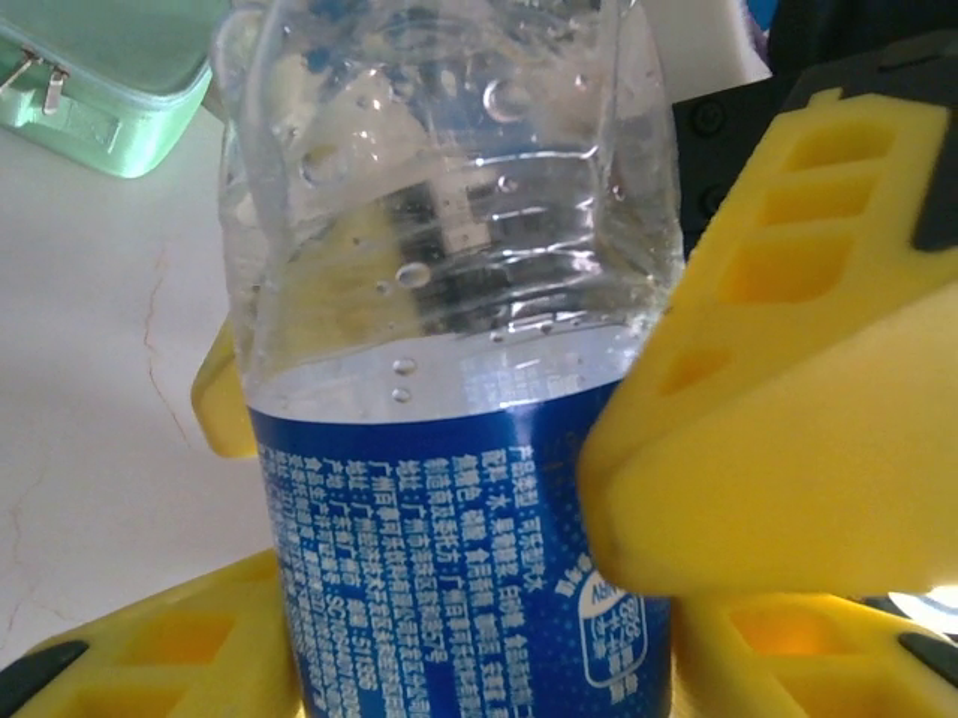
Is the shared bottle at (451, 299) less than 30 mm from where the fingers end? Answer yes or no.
no
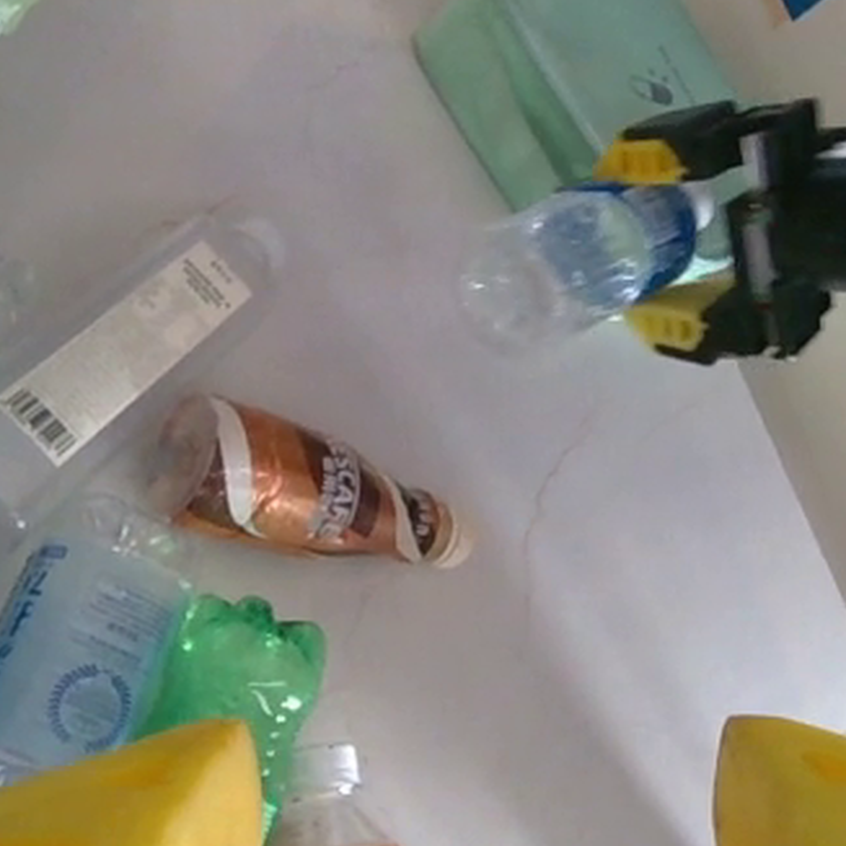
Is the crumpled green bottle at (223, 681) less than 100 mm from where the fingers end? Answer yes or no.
no
